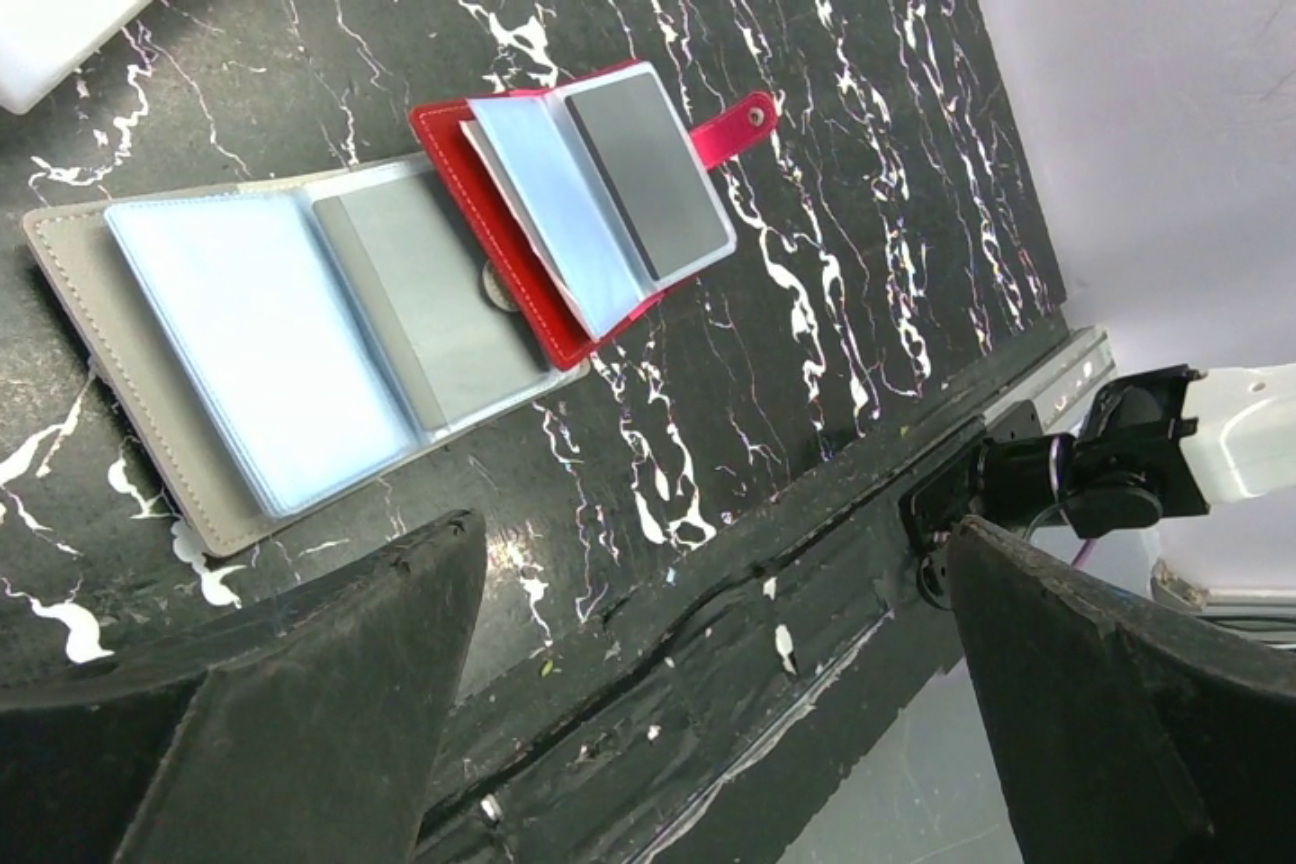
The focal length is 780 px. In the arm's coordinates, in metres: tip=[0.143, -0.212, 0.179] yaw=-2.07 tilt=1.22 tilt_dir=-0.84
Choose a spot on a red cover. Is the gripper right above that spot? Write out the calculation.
Red cover: at (440, 117)
Where the gripper would land: (383, 563)
Error right in the picture ≈ -0.008 m (measured parallel to the ground, though from here the point appears right of the landing spot)
Error up in the picture ≈ 0.153 m
Picture right, in the arm's axes = (cos(yaw), sin(yaw)) = (cos(-2.07), sin(-2.07)) = (-0.479, -0.878)
Picture up, in the arm's axes = (-sin(yaw), cos(yaw)) = (0.878, -0.479)
Move = error right × picture right + error up × picture up = -0.008 × (-0.479, -0.878) + 0.153 × (0.878, -0.479) = (0.138, -0.066) m
Target = tip + move = (0.143, -0.212) + (0.138, -0.066) = (0.281, -0.278) m
Length of the move = √(0.138² + (-0.066)²) = 0.153 m
Lined up (within 0.02 m)? 0.153 ≥ 0.02, so no
